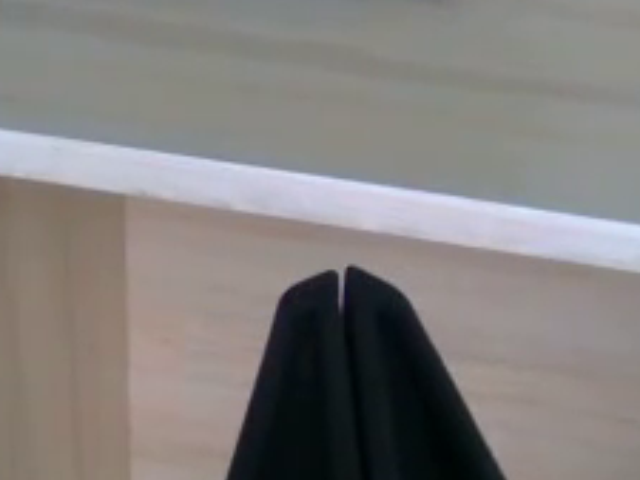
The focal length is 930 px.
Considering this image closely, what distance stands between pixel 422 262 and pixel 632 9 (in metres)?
0.400

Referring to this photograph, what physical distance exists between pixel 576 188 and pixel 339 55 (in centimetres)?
14.0

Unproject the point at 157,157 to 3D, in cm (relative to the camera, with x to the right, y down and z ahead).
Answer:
(-6.0, -2.9, 33.4)

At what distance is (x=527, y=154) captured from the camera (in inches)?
14.63

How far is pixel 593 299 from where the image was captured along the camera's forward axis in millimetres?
921

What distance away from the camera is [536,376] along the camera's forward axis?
3.183 ft

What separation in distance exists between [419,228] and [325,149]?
4.8cm

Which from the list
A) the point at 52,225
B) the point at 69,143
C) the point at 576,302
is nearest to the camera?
the point at 69,143

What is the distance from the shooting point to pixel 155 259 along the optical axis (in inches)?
36.95

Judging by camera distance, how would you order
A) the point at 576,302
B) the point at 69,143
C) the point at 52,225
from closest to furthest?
the point at 69,143, the point at 52,225, the point at 576,302

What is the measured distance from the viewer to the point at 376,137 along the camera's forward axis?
36.8cm

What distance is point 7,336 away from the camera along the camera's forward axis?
2.132 feet

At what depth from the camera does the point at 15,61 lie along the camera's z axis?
15.28 inches

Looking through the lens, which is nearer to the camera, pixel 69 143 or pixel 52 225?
pixel 69 143

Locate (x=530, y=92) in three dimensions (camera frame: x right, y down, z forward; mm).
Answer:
(92, -65, 428)

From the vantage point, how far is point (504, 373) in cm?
97.2

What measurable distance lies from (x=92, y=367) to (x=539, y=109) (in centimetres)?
58.4

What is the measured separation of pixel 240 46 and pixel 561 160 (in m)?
0.155

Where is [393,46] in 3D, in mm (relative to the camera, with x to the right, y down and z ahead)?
(33, -92, 458)

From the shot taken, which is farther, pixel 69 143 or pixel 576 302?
pixel 576 302

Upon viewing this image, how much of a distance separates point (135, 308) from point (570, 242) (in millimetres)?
702

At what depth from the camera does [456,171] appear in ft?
1.146
